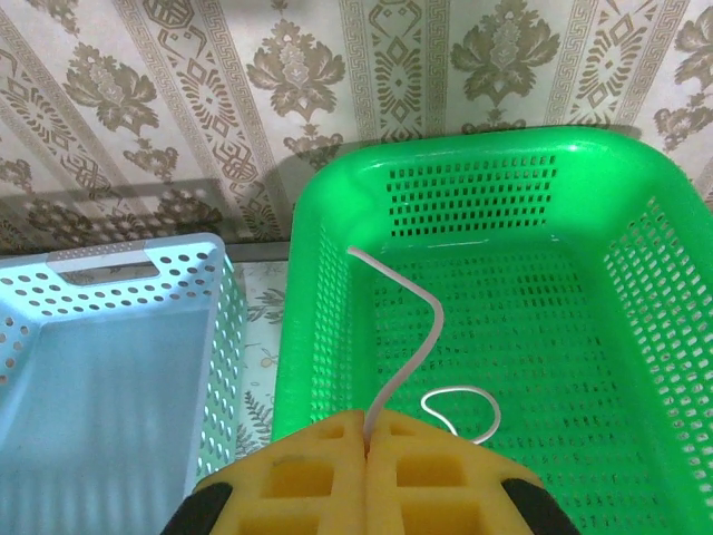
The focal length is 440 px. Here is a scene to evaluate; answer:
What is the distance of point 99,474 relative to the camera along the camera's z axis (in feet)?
1.03

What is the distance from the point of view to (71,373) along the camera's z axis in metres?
0.36

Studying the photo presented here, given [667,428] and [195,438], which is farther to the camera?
[667,428]

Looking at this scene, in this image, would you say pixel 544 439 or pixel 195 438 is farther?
pixel 544 439

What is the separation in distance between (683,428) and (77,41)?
465mm

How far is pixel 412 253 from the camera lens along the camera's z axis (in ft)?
1.28

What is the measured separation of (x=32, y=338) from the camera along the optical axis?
1.241 feet

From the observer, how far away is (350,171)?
1.092ft

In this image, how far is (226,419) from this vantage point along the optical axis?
0.982 ft

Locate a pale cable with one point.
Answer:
[438, 319]

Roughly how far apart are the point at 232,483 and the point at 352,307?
0.29m

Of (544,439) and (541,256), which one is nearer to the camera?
(544,439)

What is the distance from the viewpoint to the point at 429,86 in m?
0.31

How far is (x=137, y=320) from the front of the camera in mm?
386

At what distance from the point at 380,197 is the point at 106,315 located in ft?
0.87

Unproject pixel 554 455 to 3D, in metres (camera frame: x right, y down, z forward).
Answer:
(0.128, 0.123, 0.283)

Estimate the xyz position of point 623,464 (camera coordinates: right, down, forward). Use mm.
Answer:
(168, 126, 275)

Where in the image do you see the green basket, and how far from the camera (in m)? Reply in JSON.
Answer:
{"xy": [625, 178], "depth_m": 0.313}

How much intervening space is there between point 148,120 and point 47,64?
0.233ft
